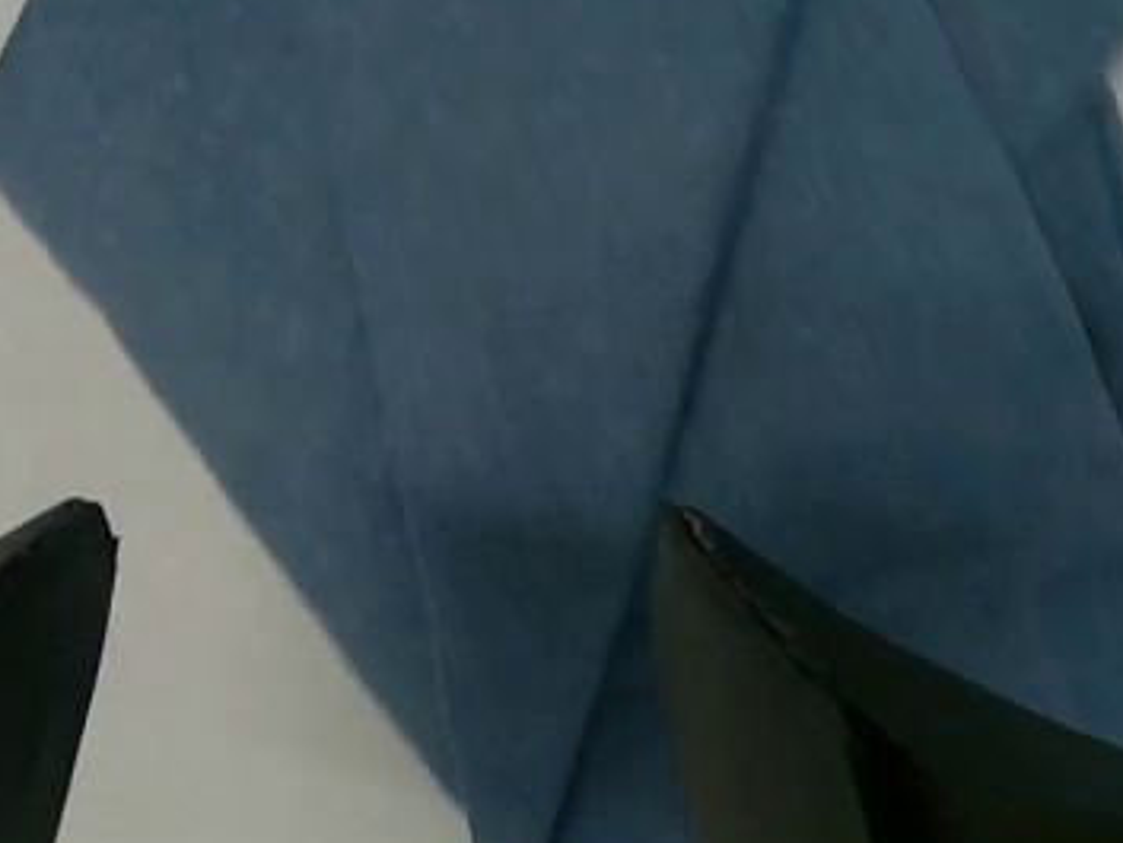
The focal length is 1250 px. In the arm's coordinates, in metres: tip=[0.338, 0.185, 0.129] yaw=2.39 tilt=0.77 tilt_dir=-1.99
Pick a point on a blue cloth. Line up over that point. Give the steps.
Blue cloth: at (466, 154)
Going straight down, the gripper lands at: (539, 410)
Offset right in the image ≈ -0.011 m
Offset up in the image ≈ 0.047 m
Image right, in the arm's axes = (cos(yaw), sin(yaw)) = (cos(2.39), sin(2.39)) = (-0.731, 0.683)
Image up, in the arm's axes = (-sin(yaw), cos(yaw)) = (-0.683, -0.731)
Move = offset right * image right + offset up * image up = -0.011 * (-0.731, 0.683) + 0.047 * (-0.683, -0.731) = (-0.024, -0.042) m
Goal = tip + move = (0.338, 0.185) + (-0.024, -0.042) = (0.314, 0.143) m
Distance to move = sqrt((-0.024)^2 + (-0.042)^2) = 0.048 m
Lined up before moving (within 0.02 m)? 0.048 >= 0.02, so no
